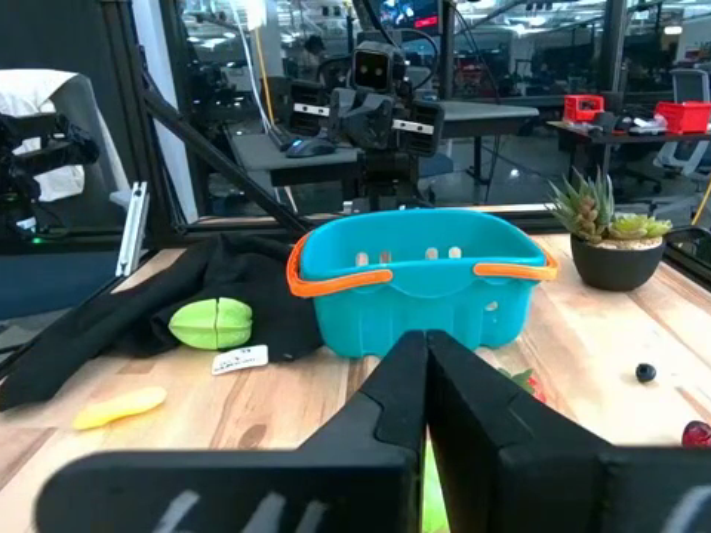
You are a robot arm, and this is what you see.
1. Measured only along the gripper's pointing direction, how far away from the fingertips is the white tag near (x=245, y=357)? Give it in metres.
I'd say 0.292 m.
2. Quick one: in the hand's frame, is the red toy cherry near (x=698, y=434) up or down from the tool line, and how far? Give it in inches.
Shift 6.2 in down.
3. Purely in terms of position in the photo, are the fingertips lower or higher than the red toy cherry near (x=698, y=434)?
In the photo, the fingertips appear higher than the red toy cherry near (x=698, y=434).
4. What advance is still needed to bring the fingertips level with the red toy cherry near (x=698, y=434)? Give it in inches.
6.4 in more.
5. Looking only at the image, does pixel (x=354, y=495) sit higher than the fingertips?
No.
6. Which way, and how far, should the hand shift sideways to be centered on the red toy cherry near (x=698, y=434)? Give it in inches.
7.7 in to the right, approximately.
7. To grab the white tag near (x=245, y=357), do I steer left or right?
Pretty sure it's left.
